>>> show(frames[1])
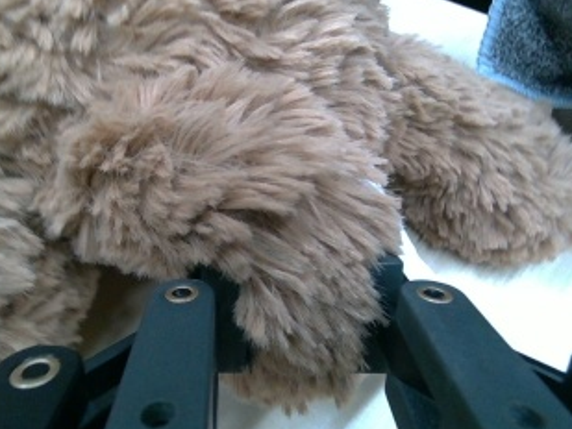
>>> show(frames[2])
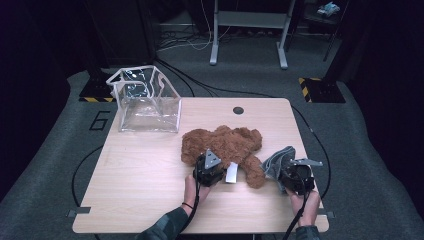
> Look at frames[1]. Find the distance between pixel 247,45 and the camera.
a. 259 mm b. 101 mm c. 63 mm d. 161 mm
b
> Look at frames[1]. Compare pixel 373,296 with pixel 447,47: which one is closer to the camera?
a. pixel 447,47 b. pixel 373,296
b
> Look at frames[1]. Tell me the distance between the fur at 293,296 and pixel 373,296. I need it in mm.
16 mm
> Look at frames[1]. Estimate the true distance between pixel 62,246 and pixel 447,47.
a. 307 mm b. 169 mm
a
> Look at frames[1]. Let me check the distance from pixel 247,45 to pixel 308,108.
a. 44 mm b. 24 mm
b
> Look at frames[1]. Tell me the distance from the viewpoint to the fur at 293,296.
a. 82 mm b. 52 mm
a
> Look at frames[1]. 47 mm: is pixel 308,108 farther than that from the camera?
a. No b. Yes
b
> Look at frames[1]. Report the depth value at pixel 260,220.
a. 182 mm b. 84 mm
b
